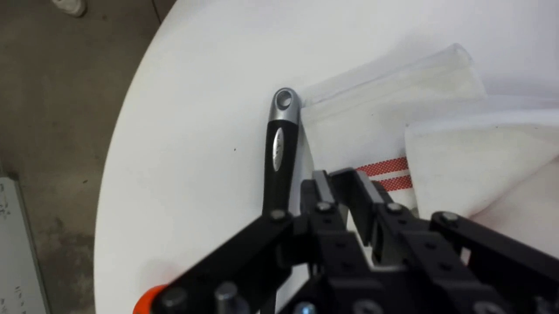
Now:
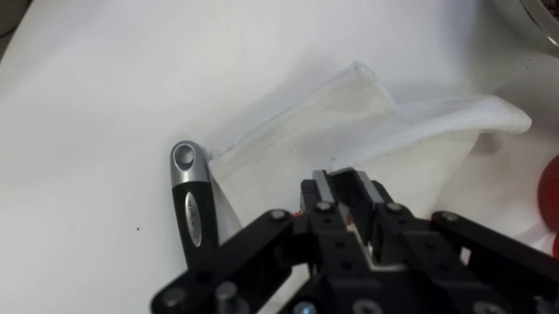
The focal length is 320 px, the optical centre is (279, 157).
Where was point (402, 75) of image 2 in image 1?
[506, 69]
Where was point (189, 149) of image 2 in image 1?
[289, 95]
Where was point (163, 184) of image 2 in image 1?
[262, 116]
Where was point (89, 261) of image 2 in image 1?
[196, 163]
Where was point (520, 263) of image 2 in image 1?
on the gripper
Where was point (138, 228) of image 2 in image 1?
[234, 149]
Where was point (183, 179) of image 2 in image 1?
[279, 116]
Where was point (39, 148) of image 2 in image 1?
[182, 71]
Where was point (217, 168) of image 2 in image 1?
[306, 115]
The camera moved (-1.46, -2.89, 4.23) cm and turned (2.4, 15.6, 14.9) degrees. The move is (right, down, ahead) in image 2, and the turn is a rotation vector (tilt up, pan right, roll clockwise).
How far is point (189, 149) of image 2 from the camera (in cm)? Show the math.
In image 1: (289, 95)
Lens distortion: small
Corrected for the turn = (289, 95) rotated by (-2.4, -15.6, -14.9) degrees = (186, 118)
Disparity in y = 118 - 149 = -31 px
Pixels from centre = 118 - 157 = -39 px
Depth = (focal length × move down - pixels from centre × move ahead) / disparity = (320 × (-2.89) - (-39) × 4.23) / (-31) = (-924.8 - (-164.97)) / (-31) = -759.83 / (-31) = 24.5 cm
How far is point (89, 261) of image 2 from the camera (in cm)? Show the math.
In image 1: (196, 163)
Lens distortion: small
Corrected for the turn = (196, 163) rotated by (-2.4, -15.6, -14.9) degrees = (101, 214)
Disparity in y = 214 - 261 = -47 px
Pixels from centre = 214 - 157 = 57 px
Depth = (focal length × move down - pixels from centre × move ahead) / disparity = (320 × (-2.89) - 57 × 4.23) / (-47) = (-924.8 - 241.11) / (-47) = -1165.91 / (-47) = 24.8 cm
